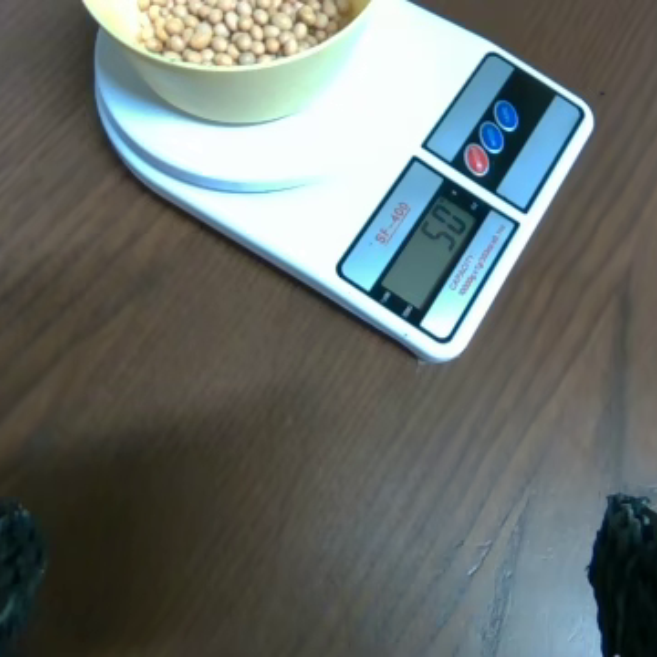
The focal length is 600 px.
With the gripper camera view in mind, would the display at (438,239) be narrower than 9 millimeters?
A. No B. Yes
A
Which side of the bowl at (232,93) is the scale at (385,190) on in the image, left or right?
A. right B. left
A
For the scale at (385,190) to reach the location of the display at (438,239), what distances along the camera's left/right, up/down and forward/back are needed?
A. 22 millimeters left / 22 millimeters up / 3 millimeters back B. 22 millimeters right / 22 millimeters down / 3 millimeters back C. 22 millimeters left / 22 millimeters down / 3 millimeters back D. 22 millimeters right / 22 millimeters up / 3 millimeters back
B
